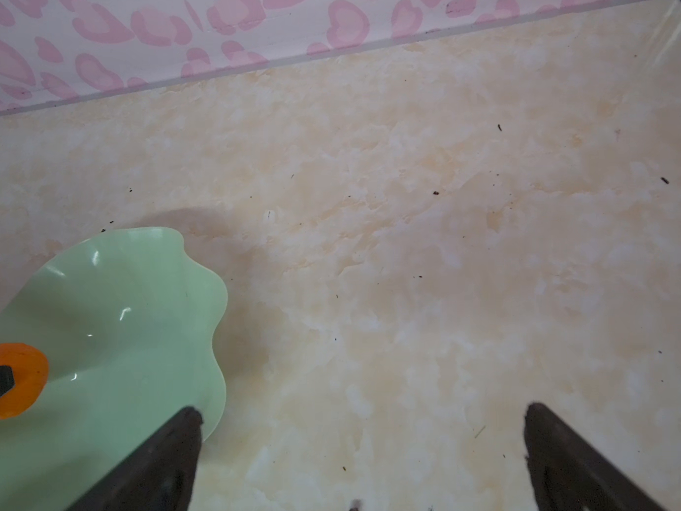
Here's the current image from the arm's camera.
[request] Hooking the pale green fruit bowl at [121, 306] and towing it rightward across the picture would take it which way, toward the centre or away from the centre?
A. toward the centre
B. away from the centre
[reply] A.
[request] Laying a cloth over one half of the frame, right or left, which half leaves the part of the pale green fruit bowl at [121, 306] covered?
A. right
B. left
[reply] B.
